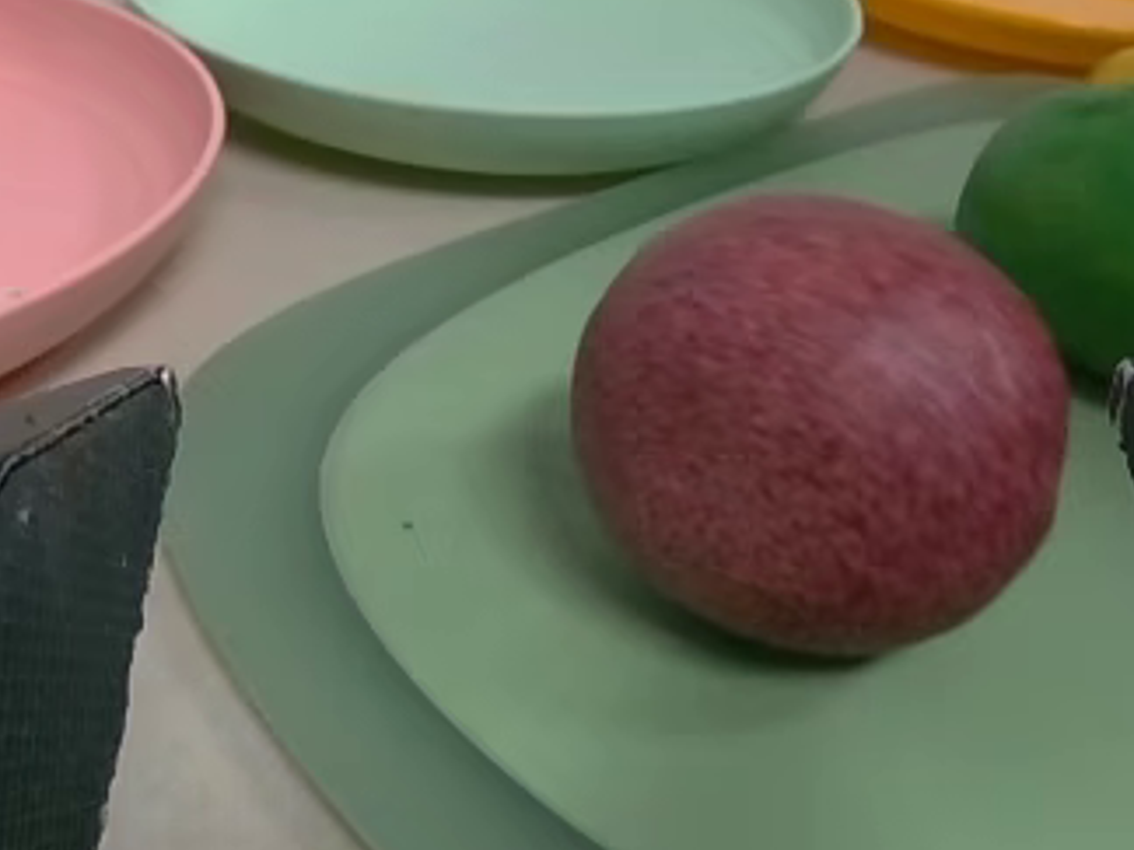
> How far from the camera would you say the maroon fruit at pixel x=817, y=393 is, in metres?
about 0.152 m
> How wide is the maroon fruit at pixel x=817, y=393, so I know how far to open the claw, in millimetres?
about 58 mm
